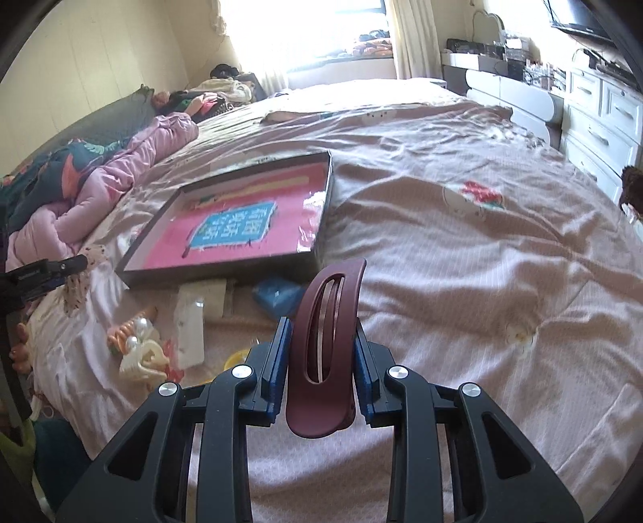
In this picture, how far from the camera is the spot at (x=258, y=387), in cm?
approximately 7.1 cm
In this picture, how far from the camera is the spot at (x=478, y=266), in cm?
approximately 18.5 cm
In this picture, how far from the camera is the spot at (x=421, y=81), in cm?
approximately 109.6 cm
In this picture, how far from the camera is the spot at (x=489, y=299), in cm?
approximately 14.9 cm
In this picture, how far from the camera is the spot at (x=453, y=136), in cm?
approximately 39.0 cm
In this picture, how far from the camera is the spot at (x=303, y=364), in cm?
approximately 9.8 cm
